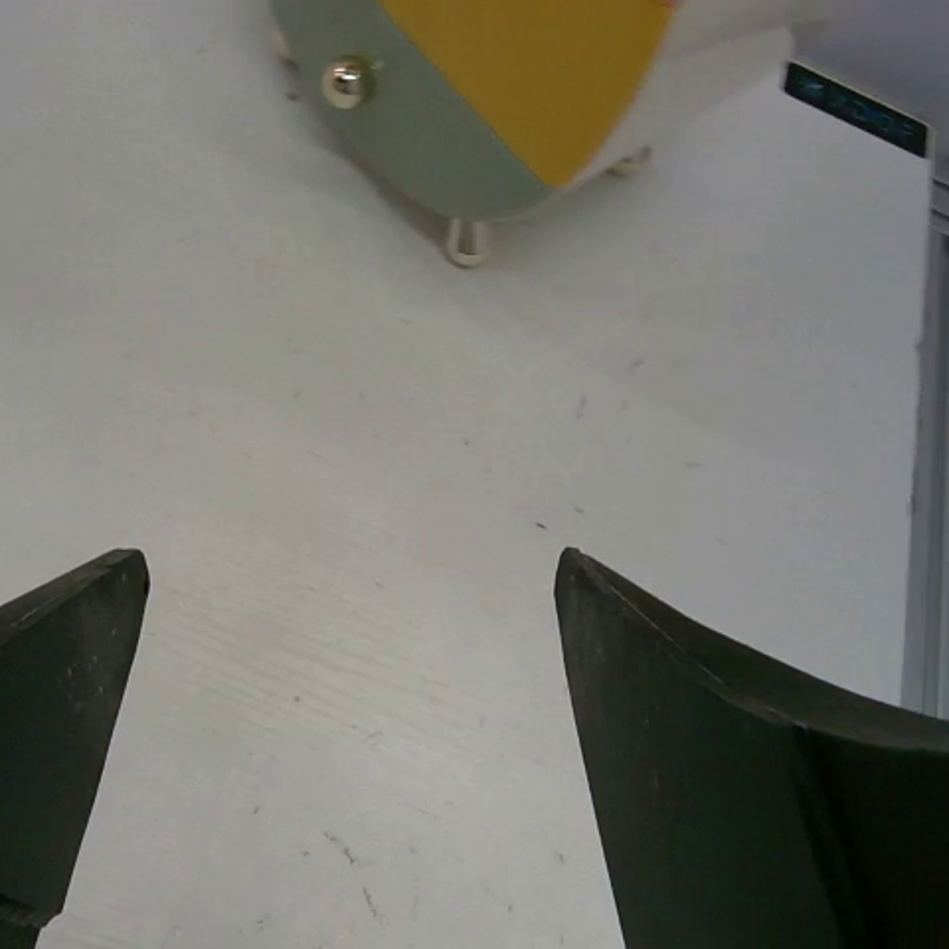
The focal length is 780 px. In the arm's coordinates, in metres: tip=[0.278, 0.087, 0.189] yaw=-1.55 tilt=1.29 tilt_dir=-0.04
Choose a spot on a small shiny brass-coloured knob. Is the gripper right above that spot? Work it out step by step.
Small shiny brass-coloured knob: pixel (341, 82)
Where the gripper would land: (279, 693)
Offset right in the picture ~ 0.007 m
Offset up in the picture ~ 0.260 m
Picture right, in the arm's axes = (cos(yaw), sin(yaw)) = (cos(-1.55), sin(-1.55)) = (0.021, -1.000)
Picture up, in the arm's axes = (-sin(yaw), cos(yaw)) = (1.000, 0.021)
Move = offset right * picture right + offset up * picture up = 0.007 * (0.021, -1.000) + 0.260 * (1.000, 0.021) = (0.260, -0.002) m
Target = tip + move = (0.278, 0.087) + (0.260, -0.002) = (0.538, 0.085) m
Distance to move = sqrt(0.260**2 + (-0.002)**2) = 0.260 m
Lined up (within 0.02 m)? 0.260 >= 0.02, so no
